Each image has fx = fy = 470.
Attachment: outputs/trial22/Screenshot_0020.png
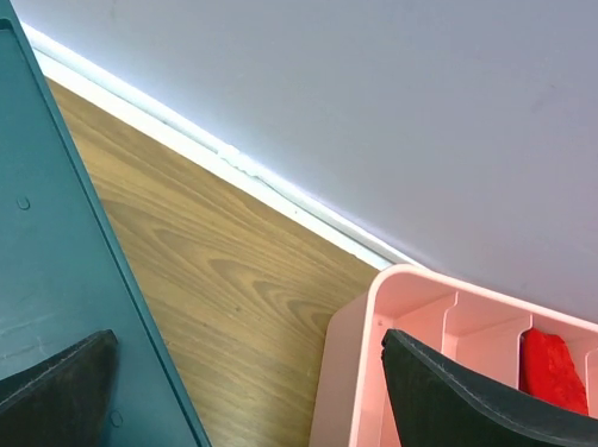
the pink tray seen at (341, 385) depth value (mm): 286
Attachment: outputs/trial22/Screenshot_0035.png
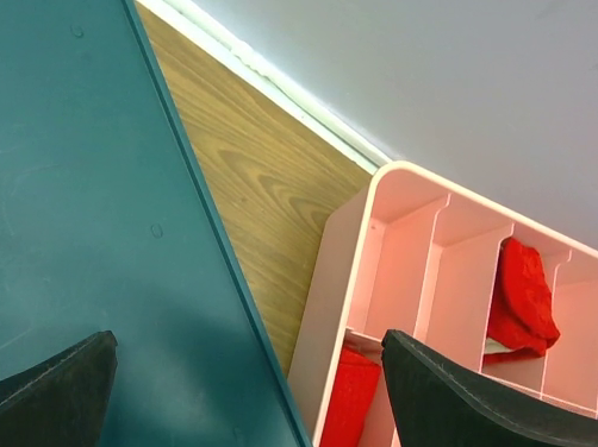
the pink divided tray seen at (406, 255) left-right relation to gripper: right
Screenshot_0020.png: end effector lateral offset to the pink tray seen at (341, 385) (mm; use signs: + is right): 52
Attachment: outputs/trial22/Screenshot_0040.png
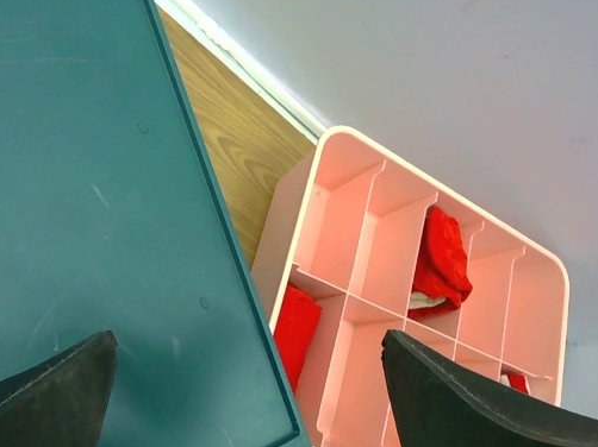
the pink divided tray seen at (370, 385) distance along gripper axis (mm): 99
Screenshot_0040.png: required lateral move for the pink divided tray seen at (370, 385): right
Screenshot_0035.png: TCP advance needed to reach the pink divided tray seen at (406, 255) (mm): 158
